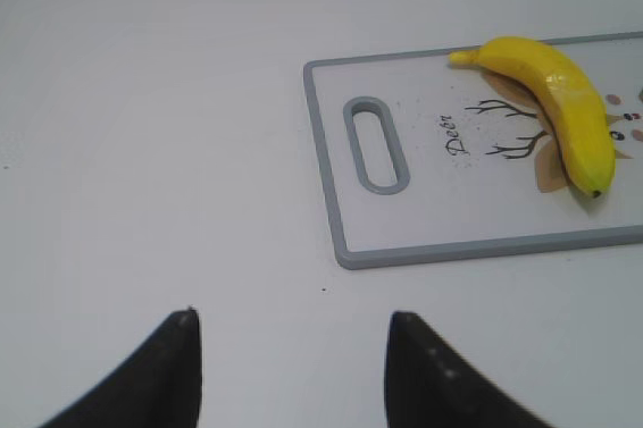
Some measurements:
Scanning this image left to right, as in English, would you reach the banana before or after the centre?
after
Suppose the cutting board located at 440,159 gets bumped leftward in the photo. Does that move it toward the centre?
yes
